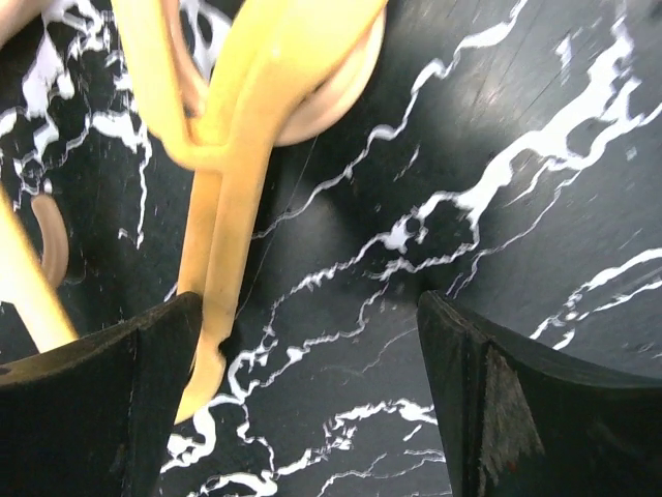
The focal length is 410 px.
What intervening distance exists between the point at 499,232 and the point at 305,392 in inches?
4.25

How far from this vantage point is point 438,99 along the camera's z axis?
0.412 feet

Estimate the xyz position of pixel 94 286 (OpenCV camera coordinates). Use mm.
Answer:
(-107, 15, 182)

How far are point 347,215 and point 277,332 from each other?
61 millimetres

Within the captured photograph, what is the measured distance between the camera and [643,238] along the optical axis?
13.0 centimetres

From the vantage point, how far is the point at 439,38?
4.69 inches

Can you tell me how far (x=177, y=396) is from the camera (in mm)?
125

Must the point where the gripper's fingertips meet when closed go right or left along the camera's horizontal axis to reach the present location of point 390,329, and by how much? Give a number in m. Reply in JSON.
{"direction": "right", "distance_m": 0.031}

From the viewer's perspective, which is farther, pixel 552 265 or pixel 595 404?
pixel 552 265

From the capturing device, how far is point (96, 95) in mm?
146

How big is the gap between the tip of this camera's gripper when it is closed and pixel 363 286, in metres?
0.02

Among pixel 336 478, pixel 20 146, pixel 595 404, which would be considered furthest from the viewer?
pixel 336 478

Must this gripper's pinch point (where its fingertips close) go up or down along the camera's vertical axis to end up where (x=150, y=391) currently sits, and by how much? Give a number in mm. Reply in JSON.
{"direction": "down", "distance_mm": 20}

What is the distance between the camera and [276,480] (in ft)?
0.69

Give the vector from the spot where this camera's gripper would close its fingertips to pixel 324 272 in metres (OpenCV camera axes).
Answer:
(0.005, -0.009, 0.008)

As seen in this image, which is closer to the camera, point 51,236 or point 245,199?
point 245,199

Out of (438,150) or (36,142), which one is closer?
(438,150)

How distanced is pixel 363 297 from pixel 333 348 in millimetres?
28

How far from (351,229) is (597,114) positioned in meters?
0.08

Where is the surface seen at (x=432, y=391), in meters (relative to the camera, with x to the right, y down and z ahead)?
(0.033, 0.045, 0.131)

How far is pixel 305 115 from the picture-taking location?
0.394 ft

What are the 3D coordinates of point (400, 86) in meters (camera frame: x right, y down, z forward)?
(0.021, -0.052, 0.126)

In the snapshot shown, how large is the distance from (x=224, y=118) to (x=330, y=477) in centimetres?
17.7

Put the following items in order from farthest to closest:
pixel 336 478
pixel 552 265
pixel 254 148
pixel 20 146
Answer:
pixel 336 478 → pixel 20 146 → pixel 552 265 → pixel 254 148

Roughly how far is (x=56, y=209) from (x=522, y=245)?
7.20 inches

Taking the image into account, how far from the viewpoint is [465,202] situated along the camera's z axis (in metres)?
0.14

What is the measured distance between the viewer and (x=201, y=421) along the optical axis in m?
0.20
